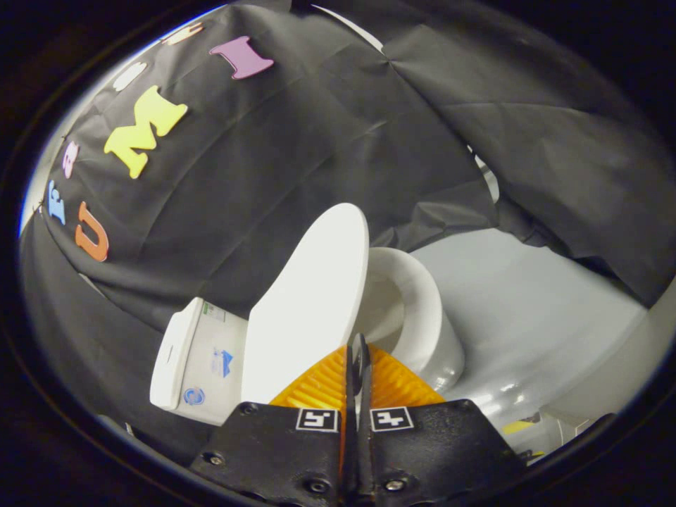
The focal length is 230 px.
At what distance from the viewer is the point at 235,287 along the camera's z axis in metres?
1.13

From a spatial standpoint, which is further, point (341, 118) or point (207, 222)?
point (207, 222)

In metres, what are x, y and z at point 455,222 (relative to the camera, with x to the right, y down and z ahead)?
(0.551, -0.169, 0.958)

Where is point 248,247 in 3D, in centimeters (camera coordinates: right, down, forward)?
(-42.0, -3.3, 100.1)

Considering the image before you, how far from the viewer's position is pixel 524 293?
549mm

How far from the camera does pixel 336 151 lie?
81.7 cm

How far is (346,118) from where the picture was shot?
0.72 metres

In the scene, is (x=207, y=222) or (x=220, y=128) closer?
(x=220, y=128)

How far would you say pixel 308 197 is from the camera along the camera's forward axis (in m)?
0.93

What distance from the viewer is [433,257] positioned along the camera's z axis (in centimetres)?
99.0

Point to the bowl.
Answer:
[420, 317]

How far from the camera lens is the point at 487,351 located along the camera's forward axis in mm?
505

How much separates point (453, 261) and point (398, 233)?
0.33m

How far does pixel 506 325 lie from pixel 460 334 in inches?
6.25

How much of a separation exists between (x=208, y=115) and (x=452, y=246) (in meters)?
1.23

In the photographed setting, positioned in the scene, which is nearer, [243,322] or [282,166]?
[243,322]

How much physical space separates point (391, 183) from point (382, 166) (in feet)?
0.32

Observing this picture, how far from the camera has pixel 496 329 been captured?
536 mm
